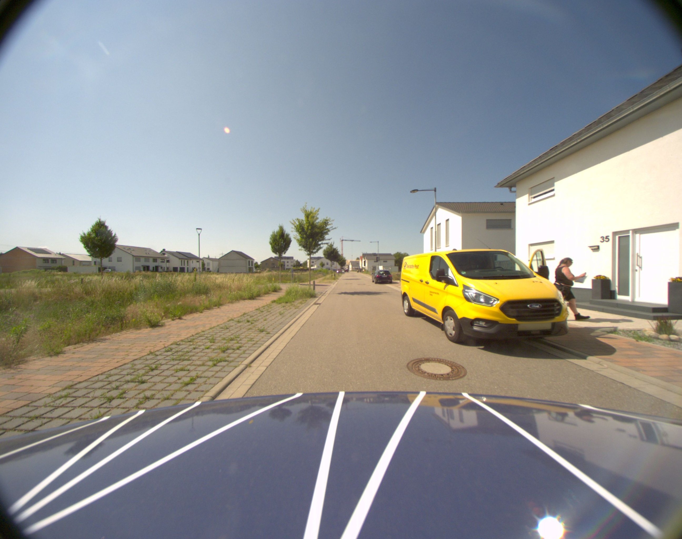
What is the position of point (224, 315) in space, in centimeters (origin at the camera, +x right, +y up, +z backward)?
(-429, -155, -867)

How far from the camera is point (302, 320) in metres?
8.26

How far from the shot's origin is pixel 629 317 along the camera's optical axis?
645cm

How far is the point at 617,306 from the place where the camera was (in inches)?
295

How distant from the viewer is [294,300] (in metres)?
12.4

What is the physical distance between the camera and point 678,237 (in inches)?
247

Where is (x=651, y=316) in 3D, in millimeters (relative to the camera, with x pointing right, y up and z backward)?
(8095, -1146, -6262)

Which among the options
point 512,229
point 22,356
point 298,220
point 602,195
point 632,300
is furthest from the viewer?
point 512,229

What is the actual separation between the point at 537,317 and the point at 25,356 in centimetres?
855

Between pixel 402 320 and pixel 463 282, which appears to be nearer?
pixel 463 282

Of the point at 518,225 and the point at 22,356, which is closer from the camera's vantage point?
the point at 22,356

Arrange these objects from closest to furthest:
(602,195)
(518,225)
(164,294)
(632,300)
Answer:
(632,300) < (602,195) < (164,294) < (518,225)

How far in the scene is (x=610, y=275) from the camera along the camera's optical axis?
783 centimetres

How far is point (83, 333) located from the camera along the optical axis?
495 centimetres

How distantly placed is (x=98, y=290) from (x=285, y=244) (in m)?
13.7

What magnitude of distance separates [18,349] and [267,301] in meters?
8.43

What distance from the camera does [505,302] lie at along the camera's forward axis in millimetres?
4048

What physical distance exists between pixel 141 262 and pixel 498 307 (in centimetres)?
9951

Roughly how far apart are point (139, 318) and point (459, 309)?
7607mm

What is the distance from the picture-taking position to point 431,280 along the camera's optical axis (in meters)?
5.78

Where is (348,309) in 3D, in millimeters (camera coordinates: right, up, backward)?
(264, -1596, -10271)

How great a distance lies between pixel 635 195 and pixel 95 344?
1478 centimetres

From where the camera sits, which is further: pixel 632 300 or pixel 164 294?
pixel 164 294
